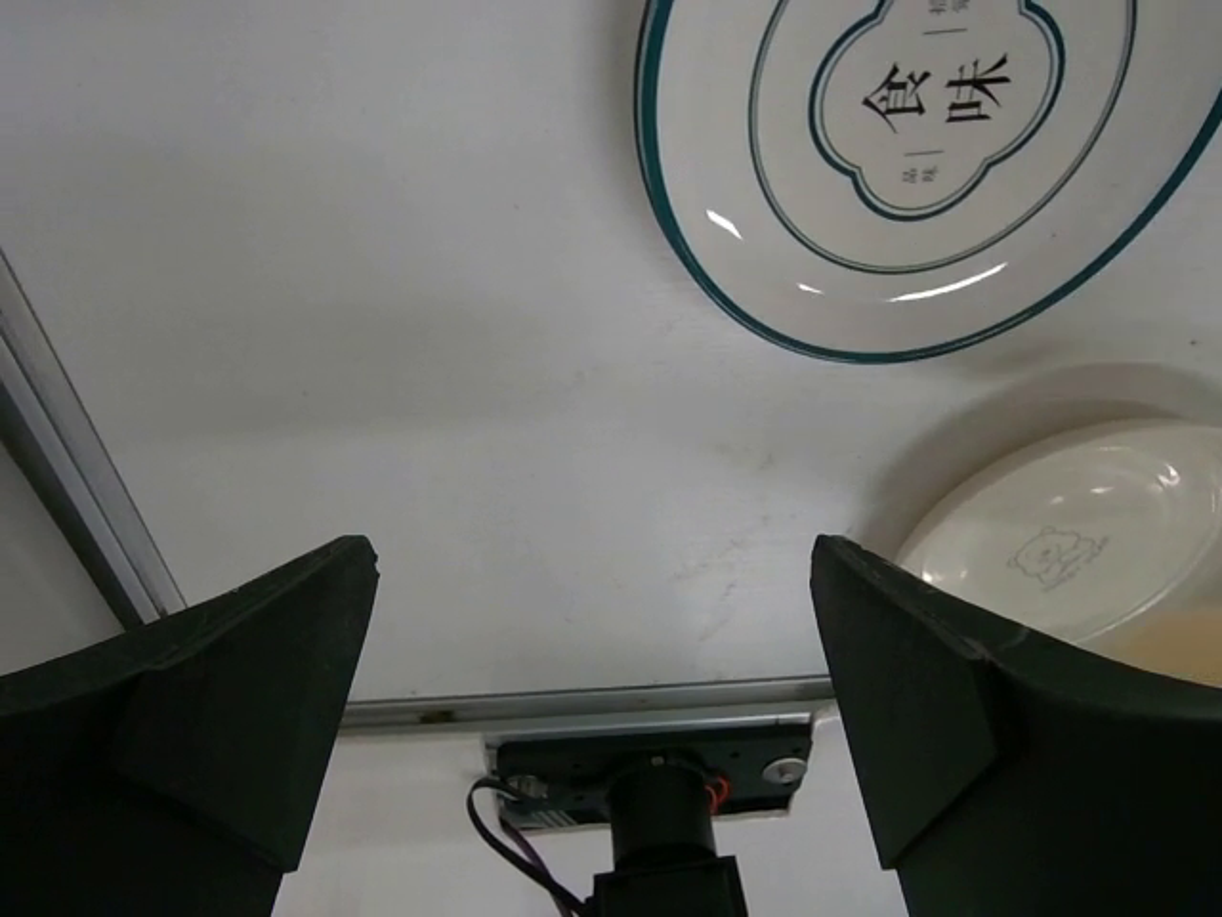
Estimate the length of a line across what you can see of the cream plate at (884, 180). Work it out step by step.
Actual span ≈ 18.0 cm
Edges: (646, 181), (1180, 181)
Apparent span = 1180 - 646 = 534 px
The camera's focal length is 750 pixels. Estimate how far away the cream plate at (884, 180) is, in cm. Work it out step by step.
Distance = focal length × actual span / apparent span = 750 × 18.0 / 534 = 25.3 cm
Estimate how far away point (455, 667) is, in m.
0.411
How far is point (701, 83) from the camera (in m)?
0.233
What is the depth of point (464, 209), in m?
0.257
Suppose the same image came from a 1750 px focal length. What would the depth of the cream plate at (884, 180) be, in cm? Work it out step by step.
Distance = focal length × actual span / apparent span = 1750 × 18.0 / 534 = 59.0 cm
